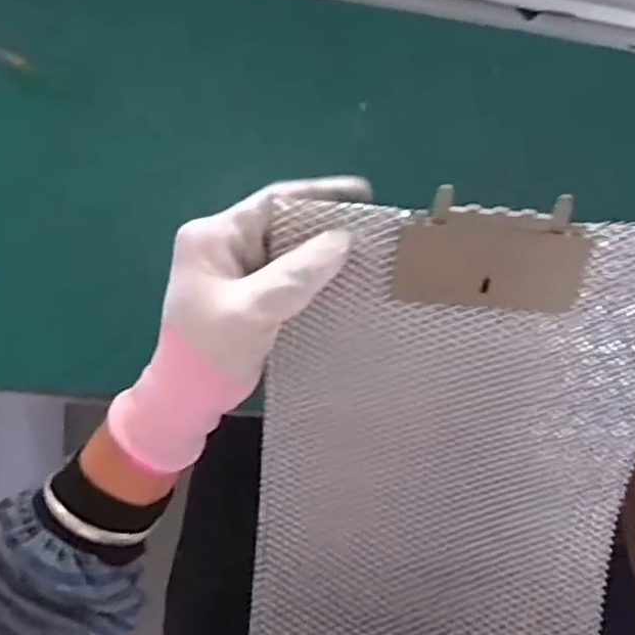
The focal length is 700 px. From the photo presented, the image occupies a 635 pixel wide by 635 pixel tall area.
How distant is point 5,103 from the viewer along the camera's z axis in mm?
540

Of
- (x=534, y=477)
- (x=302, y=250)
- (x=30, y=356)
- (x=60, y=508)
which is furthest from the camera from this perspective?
(x=30, y=356)

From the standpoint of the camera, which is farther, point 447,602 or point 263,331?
point 447,602

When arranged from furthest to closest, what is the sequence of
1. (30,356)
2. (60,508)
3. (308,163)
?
1. (308,163)
2. (30,356)
3. (60,508)

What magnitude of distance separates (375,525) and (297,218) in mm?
200

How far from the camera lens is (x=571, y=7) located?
0.477m

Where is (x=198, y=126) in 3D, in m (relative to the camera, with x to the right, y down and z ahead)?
(-0.108, -0.174, 0.621)

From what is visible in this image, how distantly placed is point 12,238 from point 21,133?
0.085 metres

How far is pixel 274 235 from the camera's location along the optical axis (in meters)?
0.312

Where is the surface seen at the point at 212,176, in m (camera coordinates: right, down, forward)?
(-0.097, -0.131, 0.634)

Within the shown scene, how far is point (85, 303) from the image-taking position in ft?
1.960

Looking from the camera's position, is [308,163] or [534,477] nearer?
[534,477]

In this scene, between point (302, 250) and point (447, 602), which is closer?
point (302, 250)

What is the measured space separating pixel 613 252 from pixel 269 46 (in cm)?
40.4

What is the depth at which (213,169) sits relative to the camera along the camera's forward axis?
63.3 centimetres

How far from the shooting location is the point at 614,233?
0.307m

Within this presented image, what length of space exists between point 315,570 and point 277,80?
1.368 feet

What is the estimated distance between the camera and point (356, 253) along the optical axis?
314mm

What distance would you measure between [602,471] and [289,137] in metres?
0.397

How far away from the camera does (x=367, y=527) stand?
1.349 feet

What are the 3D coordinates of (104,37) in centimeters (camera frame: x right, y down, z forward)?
(-17.8, -23.5, 57.1)

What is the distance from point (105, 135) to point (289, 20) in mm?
189

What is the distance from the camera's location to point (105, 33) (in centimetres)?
57.1
